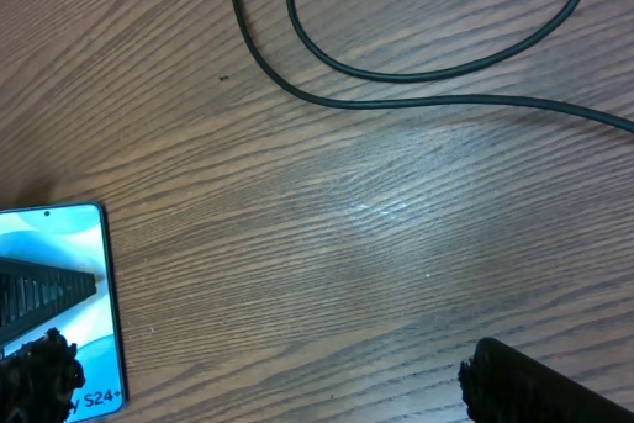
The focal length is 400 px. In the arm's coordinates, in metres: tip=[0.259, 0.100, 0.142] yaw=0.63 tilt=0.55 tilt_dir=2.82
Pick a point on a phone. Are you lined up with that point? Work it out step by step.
Phone: at (53, 236)
Where the gripper would land: (366, 272)
Gap right in the picture ≈ -0.231 m
Gap up in the picture ≈ 0.016 m
Picture right, in the arm's axes = (cos(yaw), sin(yaw)) = (cos(0.63), sin(0.63)) = (0.808, 0.589)
Picture up, in the arm's axes = (-sin(yaw), cos(yaw)) = (-0.589, 0.808)
Move = gap right × picture right + gap up × picture up = -0.231 × (0.808, 0.589) + 0.016 × (-0.589, 0.808) = (-0.196, -0.123) m
New position = tip + move = (0.259, 0.100) + (-0.196, -0.123) = (0.063, -0.023) m
Length of the move = √((-0.196)² + (-0.123)²) = 0.231 m
Lined up (within 0.02 m)? 0.231 ≥ 0.02, so no
